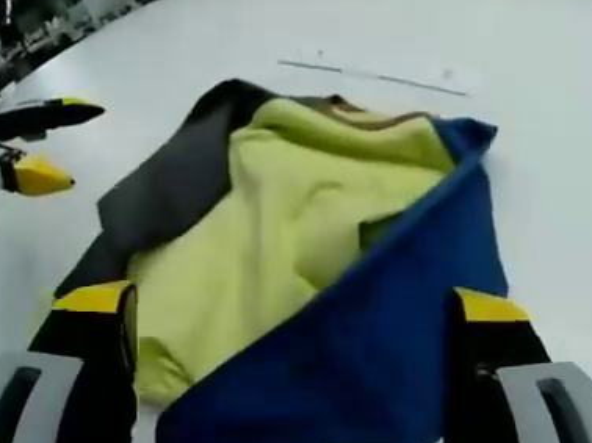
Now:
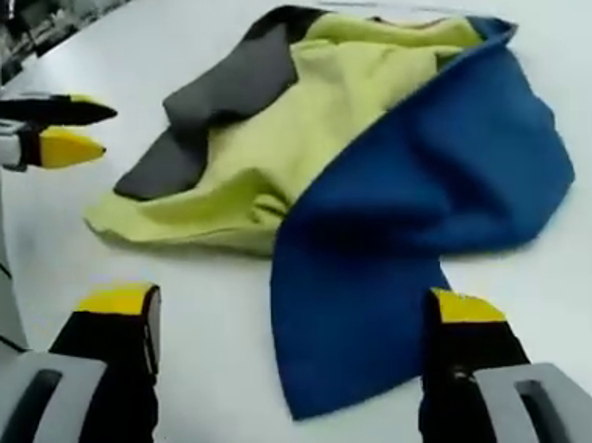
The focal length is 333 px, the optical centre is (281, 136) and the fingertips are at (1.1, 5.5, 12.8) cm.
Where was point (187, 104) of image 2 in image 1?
[120, 206]
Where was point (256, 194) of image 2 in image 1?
[158, 356]
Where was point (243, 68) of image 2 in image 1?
[181, 160]
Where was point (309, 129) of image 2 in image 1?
[225, 277]
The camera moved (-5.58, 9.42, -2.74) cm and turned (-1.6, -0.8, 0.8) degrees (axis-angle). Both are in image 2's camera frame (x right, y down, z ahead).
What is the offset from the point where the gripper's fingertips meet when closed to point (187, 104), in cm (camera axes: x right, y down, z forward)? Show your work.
In image 1: (120, 206)
Lens distortion: too large to triangulate
Depth ≈ 30.4 cm
Right of the camera ≈ -8.9 cm
Down from the camera ≈ -3.0 cm
From the fingertips = (right, down, depth) - fingertips = (-8.9, -3.0, 30.4) - (1.1, 5.5, 12.8) = (-10.0, -8.5, 17.6) cm
Between the fingers? no
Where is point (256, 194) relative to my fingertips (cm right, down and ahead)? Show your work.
In image 1: (158, 356)
Lens distortion: too large to triangulate
Depth ≈ 19.6 cm
Right of the camera = (x - centre x) · depth / focal length = (256 - 281) · 19.6 / 333 = -1.5 cm
Down from the camera = (y - centre y) · depth / focal length = (194 - 136) · 19.6 / 333 = 3.4 cm
From the fingertips = (right, down, depth) - fingertips = (-1.5, 3.4, 19.6) - (1.1, 5.5, 12.8) = (-2.6, -2.1, 6.8) cm
Between the fingers? no
